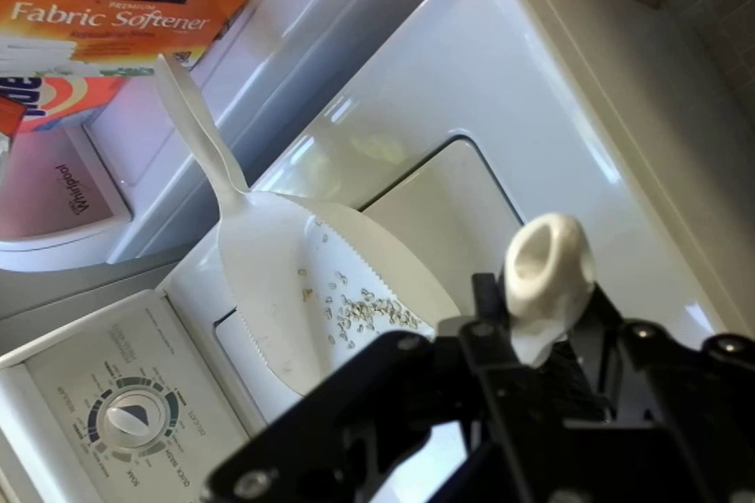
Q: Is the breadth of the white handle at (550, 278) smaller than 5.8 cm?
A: yes
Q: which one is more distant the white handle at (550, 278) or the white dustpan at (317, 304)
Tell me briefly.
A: The white dustpan sits farther back.
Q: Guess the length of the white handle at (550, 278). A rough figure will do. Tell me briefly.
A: It measures roughly 4 cm.
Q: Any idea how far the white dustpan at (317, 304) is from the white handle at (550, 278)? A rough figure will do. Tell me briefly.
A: It's about 39 cm.
